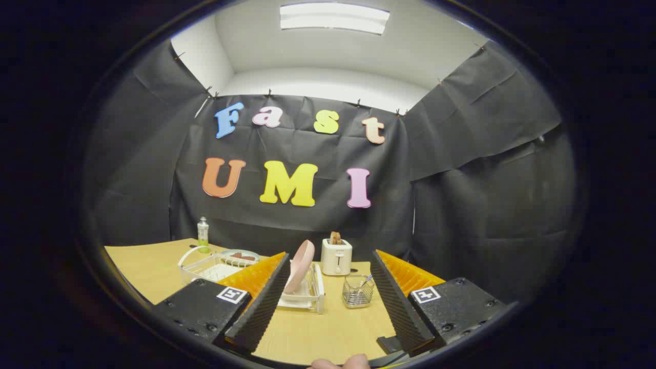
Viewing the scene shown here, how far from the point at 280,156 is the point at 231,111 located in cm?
66.7

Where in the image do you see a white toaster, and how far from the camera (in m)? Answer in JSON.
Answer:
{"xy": [336, 256], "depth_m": 0.641}

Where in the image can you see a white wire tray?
[205,266]

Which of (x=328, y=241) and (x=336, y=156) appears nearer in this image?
(x=328, y=241)

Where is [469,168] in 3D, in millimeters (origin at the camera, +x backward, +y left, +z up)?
(-629, -713, 115)

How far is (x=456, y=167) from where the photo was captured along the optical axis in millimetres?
724

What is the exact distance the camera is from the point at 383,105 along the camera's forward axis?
135.0 centimetres

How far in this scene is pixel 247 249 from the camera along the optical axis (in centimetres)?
86.4

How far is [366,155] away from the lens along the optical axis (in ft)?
3.86

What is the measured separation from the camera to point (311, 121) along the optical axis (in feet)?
3.72

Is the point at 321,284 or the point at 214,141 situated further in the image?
the point at 214,141

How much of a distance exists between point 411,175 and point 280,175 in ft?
3.13

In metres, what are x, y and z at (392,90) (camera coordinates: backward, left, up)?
(-1.544, -0.719, 1.332)

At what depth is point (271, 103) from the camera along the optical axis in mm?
1090

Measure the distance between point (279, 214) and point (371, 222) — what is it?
1.973ft

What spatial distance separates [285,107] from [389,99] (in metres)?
1.14

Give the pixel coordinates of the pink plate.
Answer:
[300,266]

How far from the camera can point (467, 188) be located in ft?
2.10

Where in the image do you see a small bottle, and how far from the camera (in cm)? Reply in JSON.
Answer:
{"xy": [203, 234], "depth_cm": 58.8}

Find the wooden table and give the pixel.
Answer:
(154, 269)

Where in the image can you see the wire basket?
[357,291]

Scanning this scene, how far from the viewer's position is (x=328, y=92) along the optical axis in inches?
54.25

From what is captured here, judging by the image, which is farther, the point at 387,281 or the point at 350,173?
the point at 350,173
